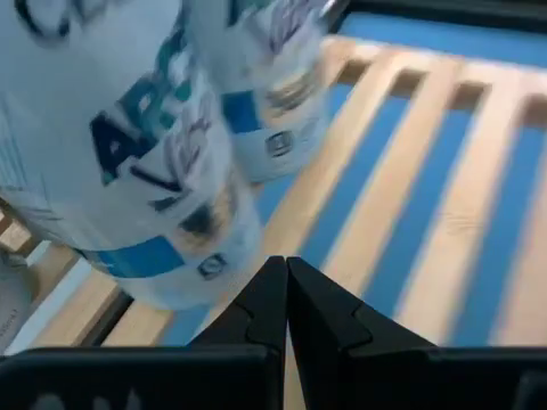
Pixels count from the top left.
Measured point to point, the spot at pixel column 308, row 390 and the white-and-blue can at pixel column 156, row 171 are 2.2 inches apart.
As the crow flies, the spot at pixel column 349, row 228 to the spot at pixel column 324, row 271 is 0.8 inches.
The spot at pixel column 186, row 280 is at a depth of 4.2 inches.
